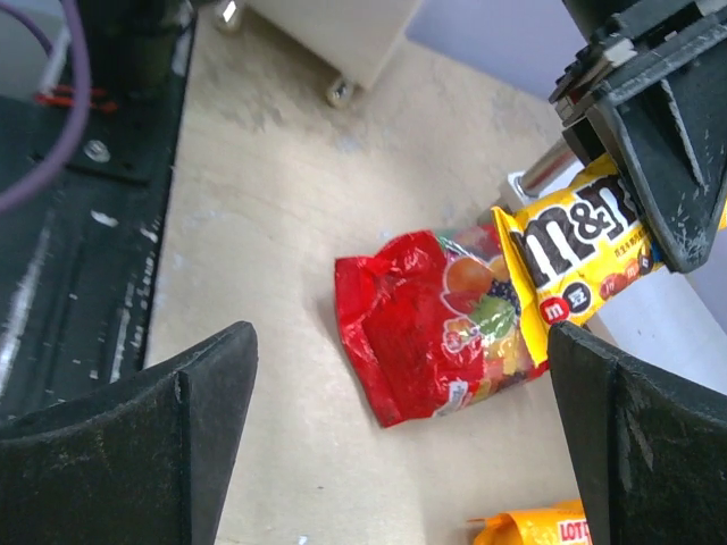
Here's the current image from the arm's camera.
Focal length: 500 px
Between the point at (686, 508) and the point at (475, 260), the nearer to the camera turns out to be the point at (686, 508).
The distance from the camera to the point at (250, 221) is 39.6 cm.
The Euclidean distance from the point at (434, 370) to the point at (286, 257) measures 14.7 cm.
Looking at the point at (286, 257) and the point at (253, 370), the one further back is the point at (286, 257).
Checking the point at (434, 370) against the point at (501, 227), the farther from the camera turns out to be the point at (434, 370).
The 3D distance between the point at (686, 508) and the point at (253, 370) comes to 11.4 cm.
